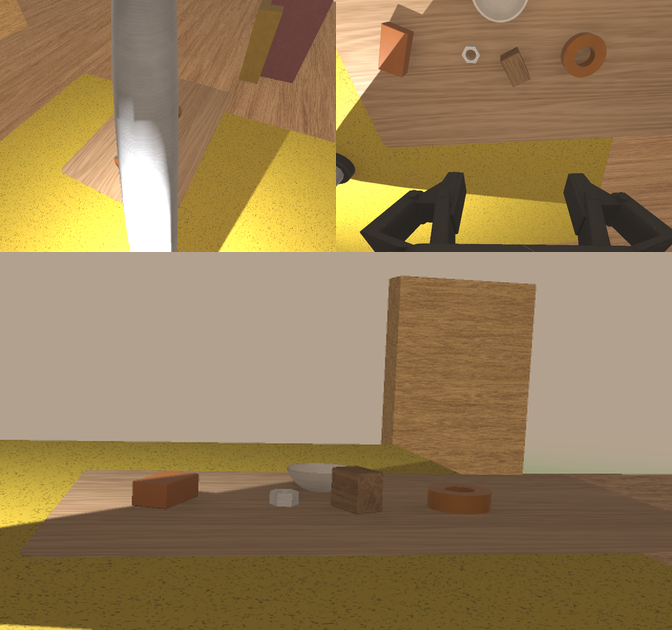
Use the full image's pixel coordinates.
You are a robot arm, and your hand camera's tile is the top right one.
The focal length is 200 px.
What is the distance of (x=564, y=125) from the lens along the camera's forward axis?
0.411 m

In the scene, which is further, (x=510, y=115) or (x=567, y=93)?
(x=510, y=115)

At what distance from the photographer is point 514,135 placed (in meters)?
0.423

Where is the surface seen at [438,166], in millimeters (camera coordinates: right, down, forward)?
(-158, 98, 472)

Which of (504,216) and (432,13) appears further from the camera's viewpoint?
(504,216)

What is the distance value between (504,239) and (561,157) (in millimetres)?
393

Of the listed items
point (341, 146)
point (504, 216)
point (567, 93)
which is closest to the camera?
point (567, 93)

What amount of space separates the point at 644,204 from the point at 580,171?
5.739 feet

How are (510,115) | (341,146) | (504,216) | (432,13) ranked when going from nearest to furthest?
1. (432,13)
2. (510,115)
3. (341,146)
4. (504,216)

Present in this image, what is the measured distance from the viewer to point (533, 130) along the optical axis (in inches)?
16.44

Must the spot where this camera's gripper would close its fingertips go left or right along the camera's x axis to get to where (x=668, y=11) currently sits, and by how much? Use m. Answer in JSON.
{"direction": "right", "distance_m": 0.243}

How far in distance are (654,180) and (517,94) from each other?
1772mm

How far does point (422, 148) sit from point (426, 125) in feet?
0.218

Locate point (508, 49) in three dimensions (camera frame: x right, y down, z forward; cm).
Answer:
(0.7, -12.7, 32.5)

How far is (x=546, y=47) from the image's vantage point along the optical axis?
0.325 metres

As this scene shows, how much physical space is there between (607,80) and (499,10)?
226mm

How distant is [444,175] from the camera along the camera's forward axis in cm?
48.9

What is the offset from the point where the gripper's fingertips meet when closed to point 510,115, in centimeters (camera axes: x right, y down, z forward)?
(0.6, -5.7, 27.4)

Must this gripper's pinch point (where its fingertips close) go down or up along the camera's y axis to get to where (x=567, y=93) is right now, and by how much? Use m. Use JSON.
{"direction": "up", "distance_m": 0.097}

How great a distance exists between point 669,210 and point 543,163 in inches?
81.95

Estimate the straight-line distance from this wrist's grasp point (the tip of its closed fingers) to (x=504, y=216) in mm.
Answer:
523

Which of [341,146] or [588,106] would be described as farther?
[341,146]

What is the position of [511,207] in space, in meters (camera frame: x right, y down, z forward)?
(0.020, 0.235, 0.566)

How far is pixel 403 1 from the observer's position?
0.287m

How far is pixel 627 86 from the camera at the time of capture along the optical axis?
14.39 inches

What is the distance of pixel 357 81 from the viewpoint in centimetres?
35.2

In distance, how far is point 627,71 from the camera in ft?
1.145
